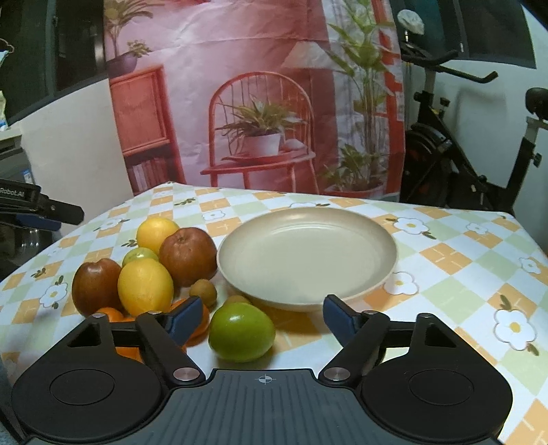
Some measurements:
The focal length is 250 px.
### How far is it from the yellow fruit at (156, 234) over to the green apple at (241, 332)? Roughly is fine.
About 20 cm, straight-line.

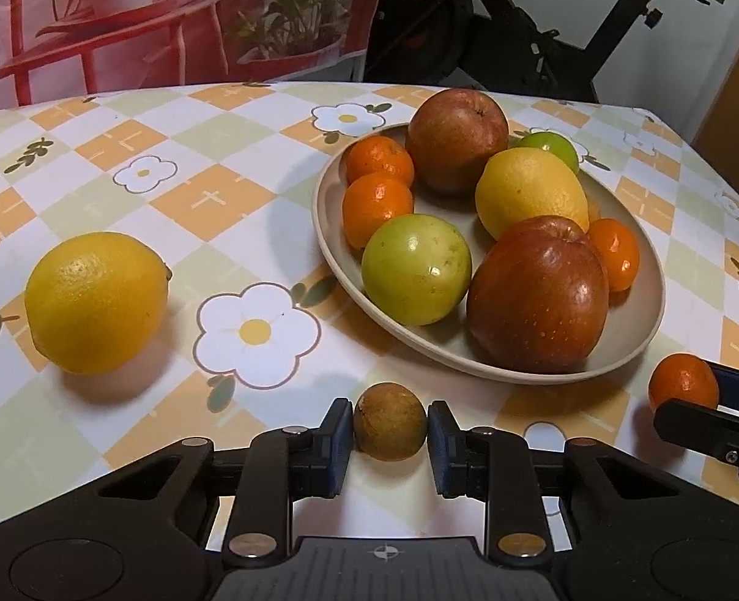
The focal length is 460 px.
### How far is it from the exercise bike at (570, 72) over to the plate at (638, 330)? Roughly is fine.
About 102 cm, straight-line.

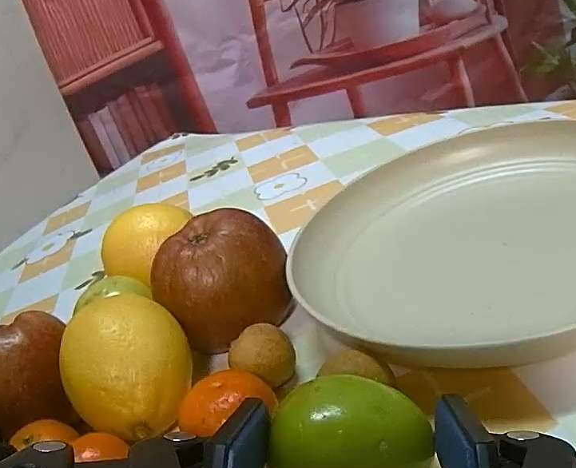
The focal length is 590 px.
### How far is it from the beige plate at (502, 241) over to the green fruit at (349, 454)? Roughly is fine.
About 17 cm, straight-line.

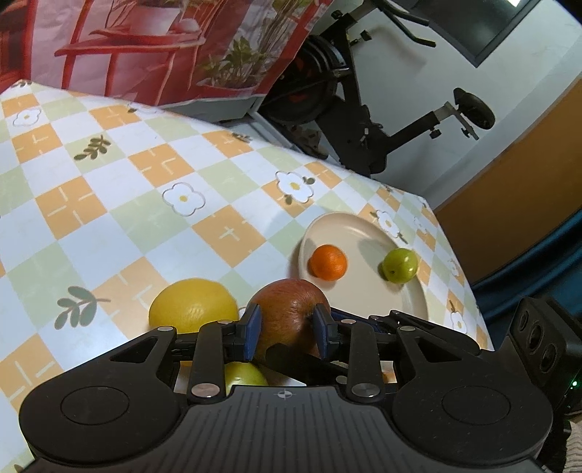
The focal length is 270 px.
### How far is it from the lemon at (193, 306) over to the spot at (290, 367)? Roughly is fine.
About 7 cm, straight-line.

